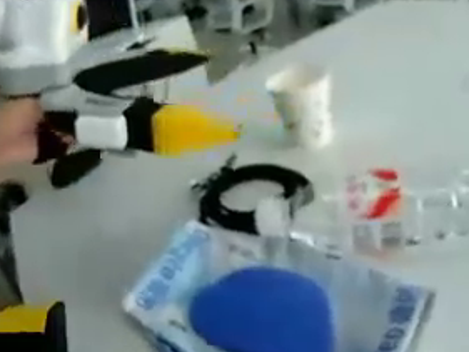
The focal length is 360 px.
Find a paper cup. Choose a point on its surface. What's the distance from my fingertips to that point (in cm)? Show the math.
Where the fingertips would meet: pixel (296, 296), depth: about 12.8 cm
Paper cup: pixel (306, 92), depth: about 35.8 cm
Ahead = object depth - fingertip depth = 35.8 - 12.8 = 23.0 cm
Right of the fingertips: about 2.8 cm
Down from the fingertips: about -11.6 cm
Distance = sqrt(ahead^2 + right^2 + down^2) = sqrt(23.0^2 + 2.8^2 + (-11.6)^2) = 25.9 cm
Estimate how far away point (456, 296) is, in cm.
20.0
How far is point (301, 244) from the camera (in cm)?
26.3
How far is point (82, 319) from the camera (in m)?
0.259
